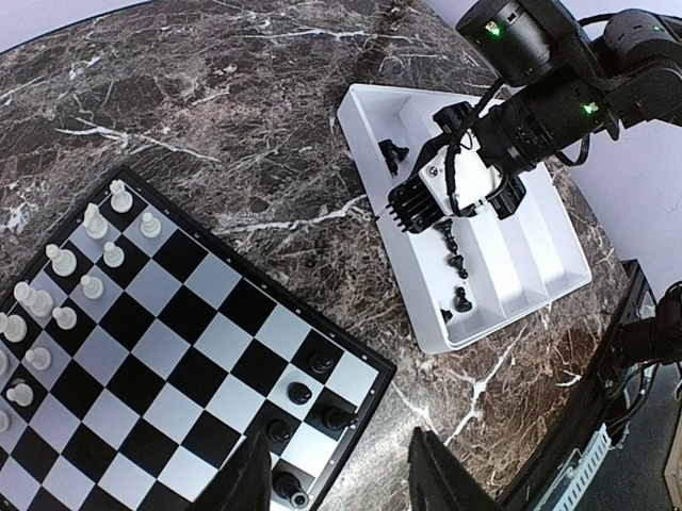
Input: Estimate the distance that separates the board at pixel (192, 351) and the surface at (185, 411). A rough figure will do.
Output: 42 mm.
Input: is the board at pixel (192, 351) closer than 100 mm to the camera
(Y/N)
Output: N.
Input: Pick the farther one: the surface at (236, 37) or the surface at (541, 23).
Output: The surface at (236, 37).
Input: Is the distance from the camera to the surface at (539, 443) smaller than the distance from the camera to the surface at (94, 188)? (Y/N)
Output: N.
Input: For this image, determine the depth of the surface at (382, 92). A rough figure will do.
Output: 359 mm.
Input: In three-dimensional space, how far apart are the surface at (94, 188) and the surface at (586, 279)? A rough figure will do.
Output: 539 mm.
Input: whether the surface at (185, 411) is farther from the viewer than the surface at (586, 279)
(Y/N)
Output: N.
Input: What's the length of the vector from the surface at (382, 92) to the surface at (236, 37)? A rough figure will do.
Output: 189 mm.
